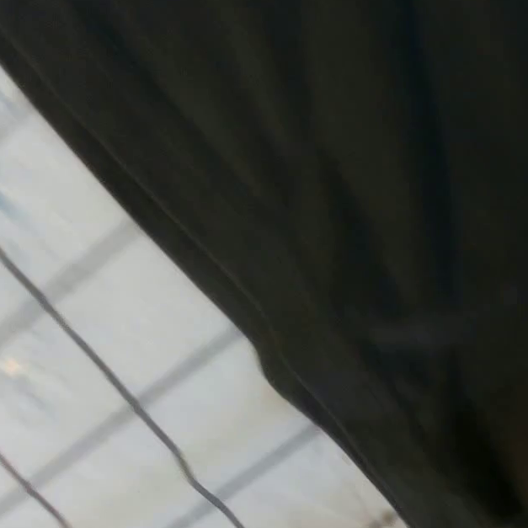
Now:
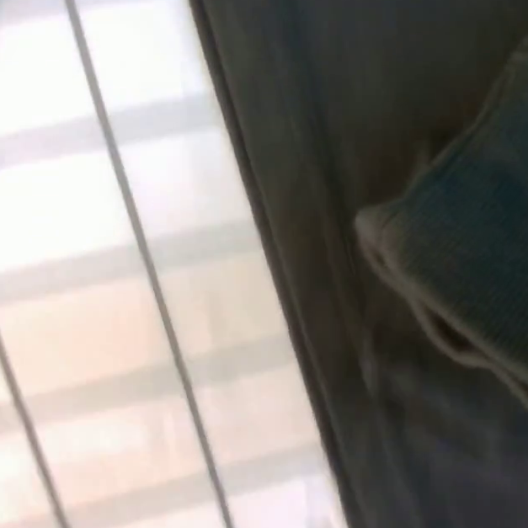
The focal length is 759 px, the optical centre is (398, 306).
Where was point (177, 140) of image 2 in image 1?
out of view
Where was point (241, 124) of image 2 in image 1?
out of view
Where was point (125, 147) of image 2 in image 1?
out of view
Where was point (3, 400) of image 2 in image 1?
out of view
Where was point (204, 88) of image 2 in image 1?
out of view
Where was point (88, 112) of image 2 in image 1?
out of view
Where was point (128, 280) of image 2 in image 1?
out of view
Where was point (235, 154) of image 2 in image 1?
out of view
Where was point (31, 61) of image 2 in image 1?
out of view
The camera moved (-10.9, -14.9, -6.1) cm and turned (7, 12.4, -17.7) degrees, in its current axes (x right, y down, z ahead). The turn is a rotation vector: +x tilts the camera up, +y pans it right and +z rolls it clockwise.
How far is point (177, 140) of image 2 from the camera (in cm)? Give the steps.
Match in image 1: out of view, so can't triangulate
Estimated depth ≈ 20.8 cm
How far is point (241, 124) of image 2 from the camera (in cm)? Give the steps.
Match in image 1: out of view, so can't triangulate
Estimated depth ≈ 20.8 cm
